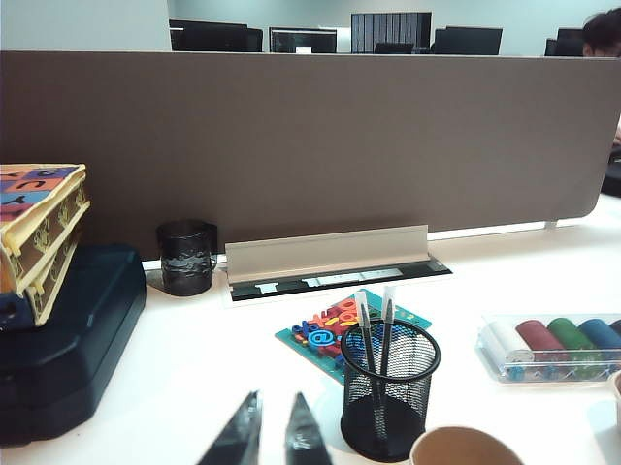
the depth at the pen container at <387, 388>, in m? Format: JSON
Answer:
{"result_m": 0.371}
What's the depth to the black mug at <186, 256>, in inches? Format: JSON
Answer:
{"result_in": 25.7}
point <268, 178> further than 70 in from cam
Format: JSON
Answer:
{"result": false}
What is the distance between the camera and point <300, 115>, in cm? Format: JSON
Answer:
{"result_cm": 69.7}
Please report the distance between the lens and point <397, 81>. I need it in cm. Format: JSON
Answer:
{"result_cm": 72.0}
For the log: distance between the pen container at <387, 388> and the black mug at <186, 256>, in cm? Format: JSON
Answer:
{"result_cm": 39.2}
